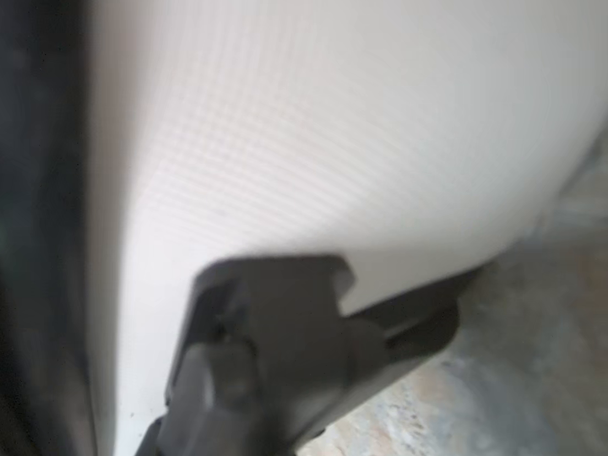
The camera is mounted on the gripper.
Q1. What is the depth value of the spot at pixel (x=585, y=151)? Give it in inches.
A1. 3.3 inches

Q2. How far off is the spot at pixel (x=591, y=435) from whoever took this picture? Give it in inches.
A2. 3.4 inches

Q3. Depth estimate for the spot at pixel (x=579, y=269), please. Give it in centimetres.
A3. 8.7 centimetres

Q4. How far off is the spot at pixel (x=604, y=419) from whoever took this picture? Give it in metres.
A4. 0.084 metres

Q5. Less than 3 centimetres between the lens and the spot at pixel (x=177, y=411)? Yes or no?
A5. no

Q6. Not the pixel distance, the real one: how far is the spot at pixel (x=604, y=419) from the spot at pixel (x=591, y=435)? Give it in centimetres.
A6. 0.4 centimetres

